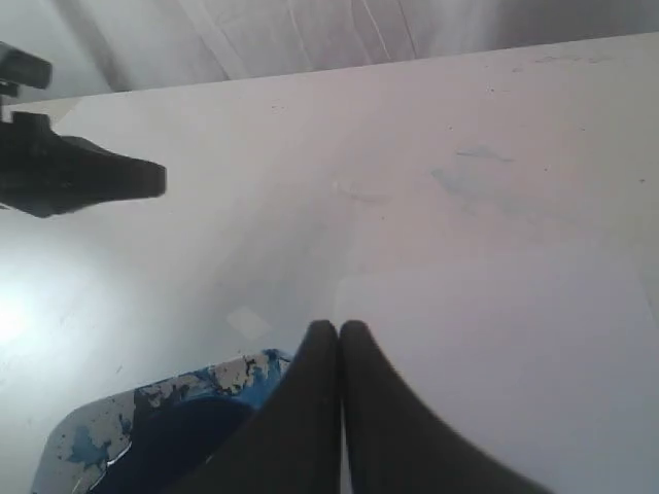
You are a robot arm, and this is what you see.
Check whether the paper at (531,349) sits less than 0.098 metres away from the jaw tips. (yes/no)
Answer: no
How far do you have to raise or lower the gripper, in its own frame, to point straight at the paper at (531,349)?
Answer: 0.110 metres down
